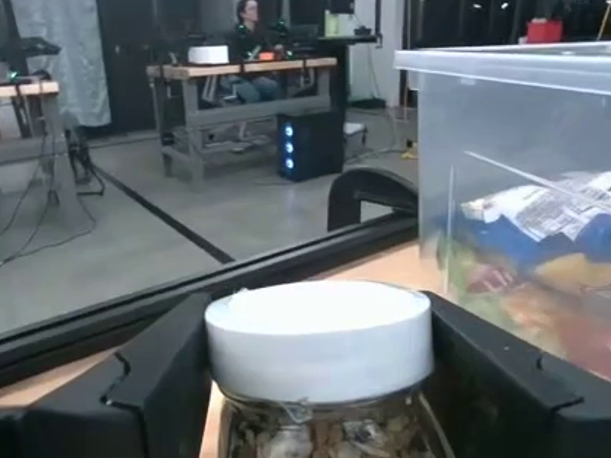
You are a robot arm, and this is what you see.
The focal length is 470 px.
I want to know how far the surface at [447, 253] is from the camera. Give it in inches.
9.6 inches
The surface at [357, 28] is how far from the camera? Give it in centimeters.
442.8 centimeters
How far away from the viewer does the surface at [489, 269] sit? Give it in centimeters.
21.2 centimeters
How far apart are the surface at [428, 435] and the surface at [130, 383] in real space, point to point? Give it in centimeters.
5.3 centimeters
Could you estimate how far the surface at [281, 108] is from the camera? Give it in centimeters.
348.1 centimeters
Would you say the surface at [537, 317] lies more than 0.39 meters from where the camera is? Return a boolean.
false
